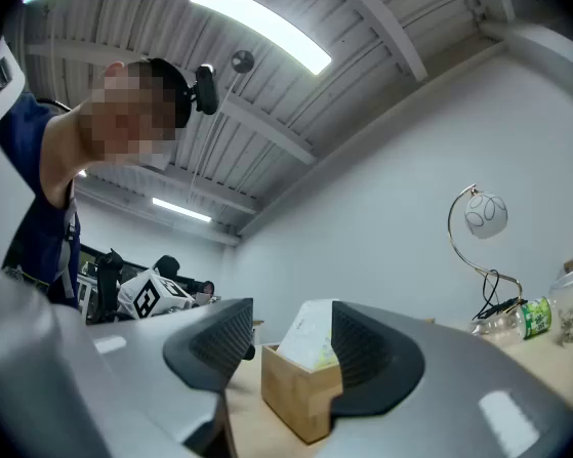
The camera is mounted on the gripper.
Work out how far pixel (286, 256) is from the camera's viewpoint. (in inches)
approx. 86.0 inches
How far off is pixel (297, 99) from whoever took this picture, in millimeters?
approx. 1567 millimeters
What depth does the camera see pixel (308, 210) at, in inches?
approx. 81.8 inches
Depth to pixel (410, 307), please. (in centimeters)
approx. 87.3 centimeters
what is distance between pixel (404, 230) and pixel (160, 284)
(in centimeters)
approx. 144.1 centimeters
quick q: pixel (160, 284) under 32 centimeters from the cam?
yes
